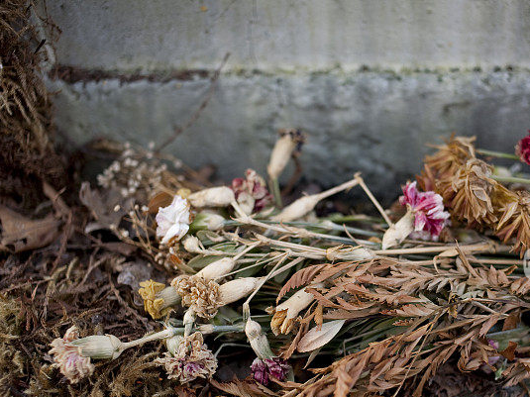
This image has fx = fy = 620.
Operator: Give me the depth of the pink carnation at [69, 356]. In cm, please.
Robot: 39.9
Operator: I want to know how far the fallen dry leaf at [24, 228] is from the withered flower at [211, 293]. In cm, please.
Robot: 19.1
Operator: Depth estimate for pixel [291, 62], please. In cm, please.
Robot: 56.8
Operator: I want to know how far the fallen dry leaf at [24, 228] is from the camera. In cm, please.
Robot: 49.9
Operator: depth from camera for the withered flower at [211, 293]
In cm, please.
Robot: 41.9
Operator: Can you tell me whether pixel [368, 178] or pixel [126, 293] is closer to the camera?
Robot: pixel [126, 293]
